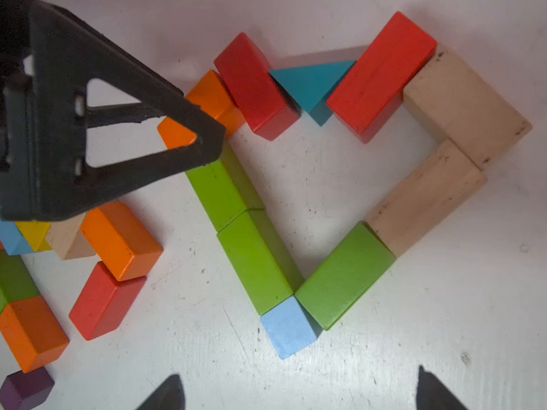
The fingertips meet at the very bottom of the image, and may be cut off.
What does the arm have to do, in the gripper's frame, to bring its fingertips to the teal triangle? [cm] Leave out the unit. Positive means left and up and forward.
-0.2, +7.5, +14.3
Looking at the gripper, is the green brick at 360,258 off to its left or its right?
right
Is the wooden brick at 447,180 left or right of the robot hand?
right
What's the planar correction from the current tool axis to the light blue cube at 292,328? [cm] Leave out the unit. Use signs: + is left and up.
+0.9, -6.0
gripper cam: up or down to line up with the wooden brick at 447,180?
up
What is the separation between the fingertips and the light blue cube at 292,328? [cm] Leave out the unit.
10.4
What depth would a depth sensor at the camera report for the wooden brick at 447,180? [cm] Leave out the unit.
16.5
